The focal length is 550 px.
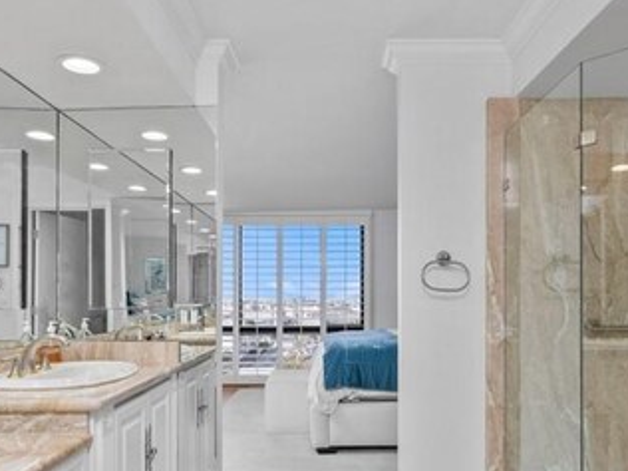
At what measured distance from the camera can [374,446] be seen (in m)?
3.93

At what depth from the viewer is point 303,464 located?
365 cm

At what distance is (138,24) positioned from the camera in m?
1.98

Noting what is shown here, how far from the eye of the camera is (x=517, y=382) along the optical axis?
8.25 ft

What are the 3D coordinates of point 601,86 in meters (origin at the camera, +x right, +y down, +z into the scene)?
(1.17, -0.59, 2.31)

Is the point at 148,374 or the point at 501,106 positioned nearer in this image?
the point at 148,374

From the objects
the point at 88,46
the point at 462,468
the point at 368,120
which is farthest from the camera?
the point at 368,120

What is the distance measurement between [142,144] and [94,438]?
1643 mm

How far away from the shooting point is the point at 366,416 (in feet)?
12.9

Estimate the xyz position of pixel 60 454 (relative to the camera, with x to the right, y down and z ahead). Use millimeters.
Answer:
(-696, 604, 1442)

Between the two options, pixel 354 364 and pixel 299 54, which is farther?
pixel 354 364

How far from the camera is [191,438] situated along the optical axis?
8.31 feet

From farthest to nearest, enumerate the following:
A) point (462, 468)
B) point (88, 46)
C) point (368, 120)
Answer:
point (368, 120) → point (462, 468) → point (88, 46)

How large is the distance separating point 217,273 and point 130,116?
2.85 ft

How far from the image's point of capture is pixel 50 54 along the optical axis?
85.5 inches

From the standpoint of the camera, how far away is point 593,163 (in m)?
2.40

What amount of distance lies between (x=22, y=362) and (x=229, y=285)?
17.5ft

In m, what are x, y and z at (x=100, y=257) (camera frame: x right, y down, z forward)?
(-1.05, 0.12, 2.72)

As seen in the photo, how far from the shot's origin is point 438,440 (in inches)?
101

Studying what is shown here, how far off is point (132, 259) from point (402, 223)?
1.38m

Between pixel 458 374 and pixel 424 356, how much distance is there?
19 cm

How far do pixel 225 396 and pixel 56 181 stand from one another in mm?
4238

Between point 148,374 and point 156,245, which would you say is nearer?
point 148,374
